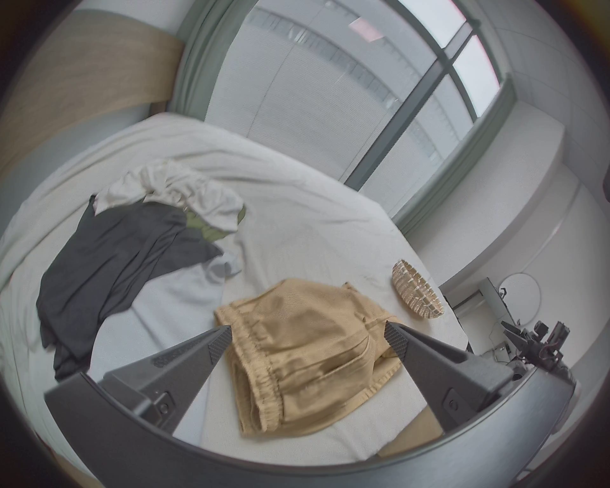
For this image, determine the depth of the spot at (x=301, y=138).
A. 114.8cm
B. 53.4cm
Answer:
A.
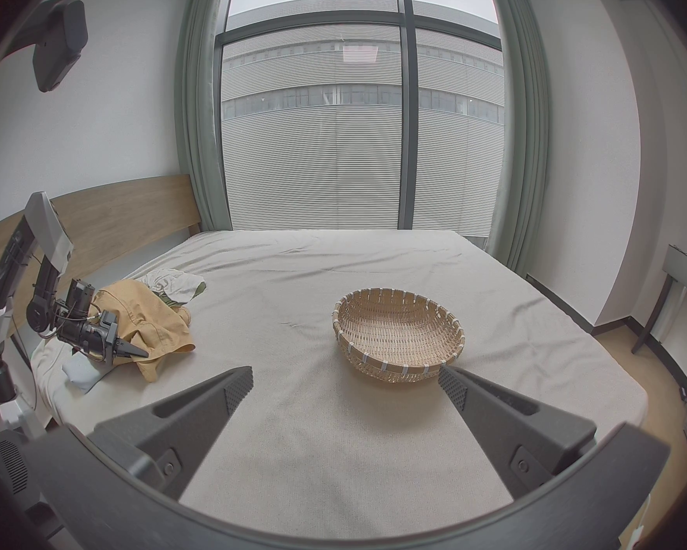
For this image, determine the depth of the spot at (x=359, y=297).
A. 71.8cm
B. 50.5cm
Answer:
B.
